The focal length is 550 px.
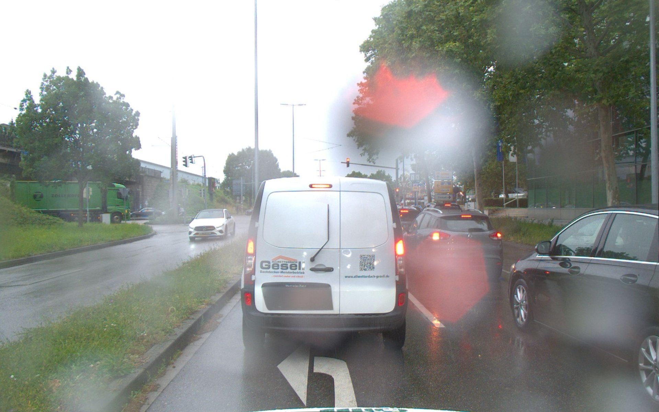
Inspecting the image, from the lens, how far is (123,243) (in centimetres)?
2668

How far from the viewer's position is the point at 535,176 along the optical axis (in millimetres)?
48413

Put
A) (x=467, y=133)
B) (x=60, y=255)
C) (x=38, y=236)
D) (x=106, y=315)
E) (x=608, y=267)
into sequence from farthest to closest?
1. (x=467, y=133)
2. (x=38, y=236)
3. (x=60, y=255)
4. (x=106, y=315)
5. (x=608, y=267)

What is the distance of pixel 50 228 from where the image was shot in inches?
1204

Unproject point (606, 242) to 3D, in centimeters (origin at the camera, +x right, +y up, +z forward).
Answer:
(254, -36, 519)

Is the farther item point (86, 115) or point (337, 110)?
point (86, 115)

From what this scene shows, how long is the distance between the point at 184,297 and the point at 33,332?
1767mm

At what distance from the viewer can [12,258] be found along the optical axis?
1770cm

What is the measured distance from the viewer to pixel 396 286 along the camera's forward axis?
18.1 feet

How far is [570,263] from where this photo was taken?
6.03 m

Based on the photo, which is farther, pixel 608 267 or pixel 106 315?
pixel 106 315

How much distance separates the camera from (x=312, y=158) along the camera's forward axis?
5518 mm

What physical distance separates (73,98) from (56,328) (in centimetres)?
2804

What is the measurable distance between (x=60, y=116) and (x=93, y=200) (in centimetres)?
2314

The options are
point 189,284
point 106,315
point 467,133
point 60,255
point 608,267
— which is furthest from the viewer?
point 467,133

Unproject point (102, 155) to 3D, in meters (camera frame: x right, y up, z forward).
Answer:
(-12.97, 2.50, 30.87)

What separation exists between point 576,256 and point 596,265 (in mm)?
368

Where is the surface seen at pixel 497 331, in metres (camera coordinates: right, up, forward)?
(3.25, -2.46, 11.09)

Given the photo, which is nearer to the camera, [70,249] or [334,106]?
[334,106]

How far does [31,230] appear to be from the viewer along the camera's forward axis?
27.4 m

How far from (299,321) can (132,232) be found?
1108 inches

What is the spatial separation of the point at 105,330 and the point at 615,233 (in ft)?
16.4

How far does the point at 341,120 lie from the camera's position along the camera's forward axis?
5.44 meters
